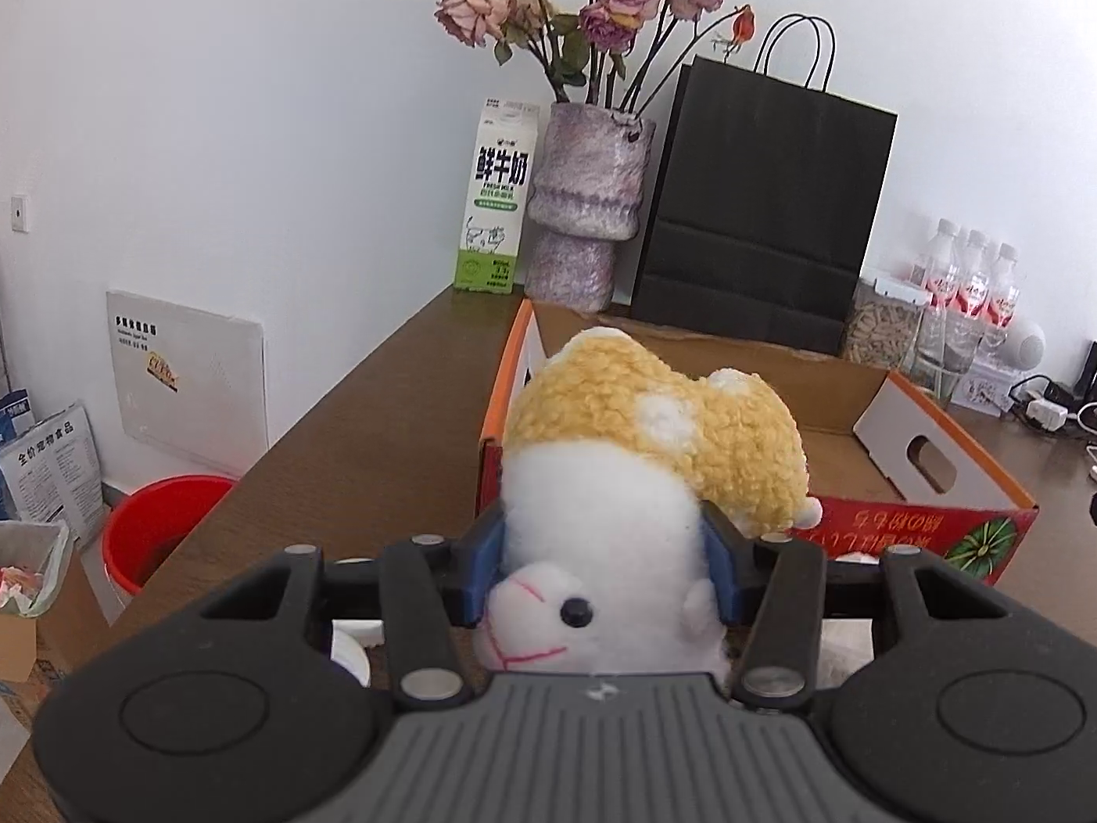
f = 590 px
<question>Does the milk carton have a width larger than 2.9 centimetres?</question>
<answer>Yes.</answer>
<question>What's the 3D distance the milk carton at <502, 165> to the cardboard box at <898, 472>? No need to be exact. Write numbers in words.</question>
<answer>Fifty-three centimetres.</answer>
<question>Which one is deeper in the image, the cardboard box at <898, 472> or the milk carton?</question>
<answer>The milk carton.</answer>
